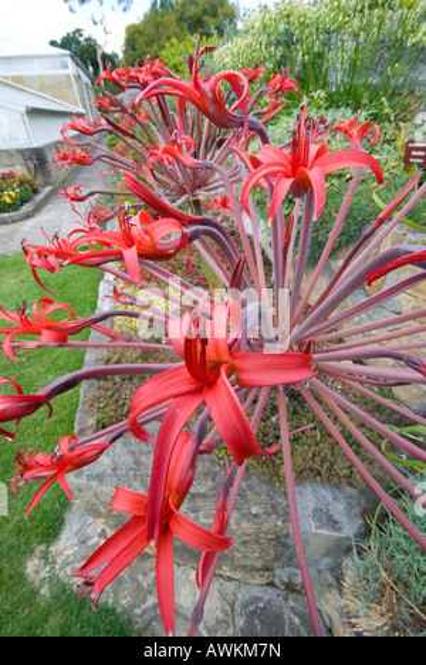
how long is the pink flower at (209, 390) actually, not in the image
(Unit: cm) Format: JSON
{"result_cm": 10.6}
Depth of the pink flower at (209, 390) from the viewer? (Unit: cm) Format: JSON
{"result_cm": 16.2}
camera to the curved red petal at (165, 455) distance pls
(Unit: cm) Format: JSON
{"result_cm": 15.9}
